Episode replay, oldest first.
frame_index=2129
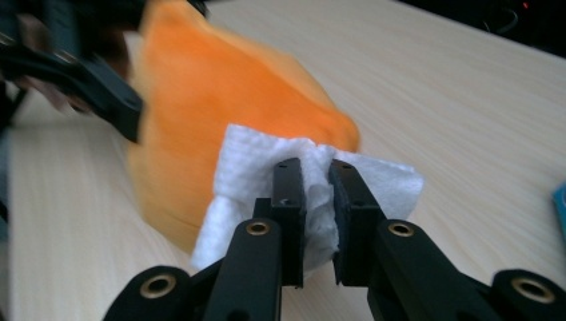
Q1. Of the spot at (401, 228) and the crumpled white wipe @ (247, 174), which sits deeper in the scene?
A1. The crumpled white wipe @ (247, 174) is the farther one.

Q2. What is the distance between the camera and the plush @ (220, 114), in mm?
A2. Somewhere near 109 millimeters.

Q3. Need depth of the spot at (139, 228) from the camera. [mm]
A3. The spot at (139, 228) sits about 201 millimeters away.

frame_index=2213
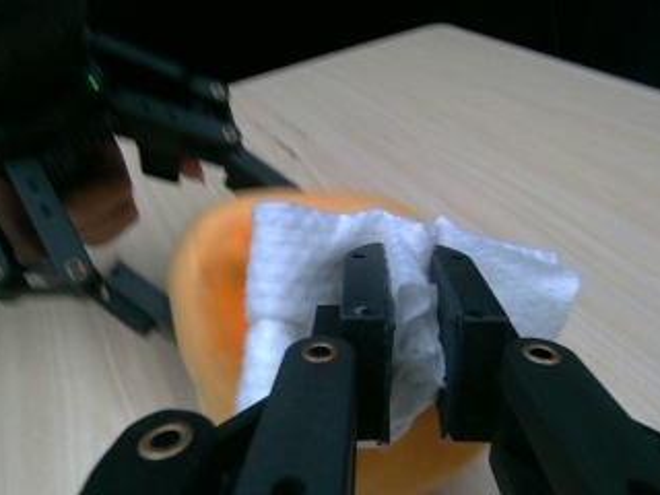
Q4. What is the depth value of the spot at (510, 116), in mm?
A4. It's 409 millimeters away.

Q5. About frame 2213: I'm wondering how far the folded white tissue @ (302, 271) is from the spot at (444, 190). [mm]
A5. It comes to 258 millimeters.

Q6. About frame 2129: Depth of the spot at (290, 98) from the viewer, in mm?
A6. It's 119 millimeters away.

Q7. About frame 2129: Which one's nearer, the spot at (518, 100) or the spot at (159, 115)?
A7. The spot at (159, 115) is the nearer one.

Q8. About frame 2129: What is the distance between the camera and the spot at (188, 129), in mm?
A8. Close to 120 millimeters.

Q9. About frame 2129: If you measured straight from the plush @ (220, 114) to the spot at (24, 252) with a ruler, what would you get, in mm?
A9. 183 millimeters

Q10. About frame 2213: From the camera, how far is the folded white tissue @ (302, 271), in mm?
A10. Approximately 99 millimeters.

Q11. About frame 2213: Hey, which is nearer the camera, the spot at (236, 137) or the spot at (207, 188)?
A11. the spot at (236, 137)

